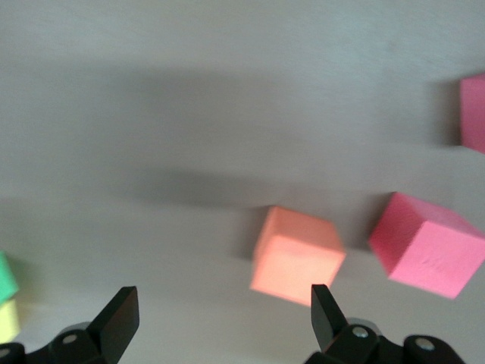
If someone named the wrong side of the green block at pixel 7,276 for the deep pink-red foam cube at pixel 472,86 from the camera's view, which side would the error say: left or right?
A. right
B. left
B.
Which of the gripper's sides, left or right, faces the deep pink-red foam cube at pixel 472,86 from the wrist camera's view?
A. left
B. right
B.
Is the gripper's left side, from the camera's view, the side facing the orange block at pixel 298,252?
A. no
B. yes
A.
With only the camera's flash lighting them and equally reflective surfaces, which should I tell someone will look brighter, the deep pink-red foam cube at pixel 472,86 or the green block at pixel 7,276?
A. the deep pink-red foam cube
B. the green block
A.
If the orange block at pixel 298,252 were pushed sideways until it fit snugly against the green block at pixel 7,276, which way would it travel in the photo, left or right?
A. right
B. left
B.
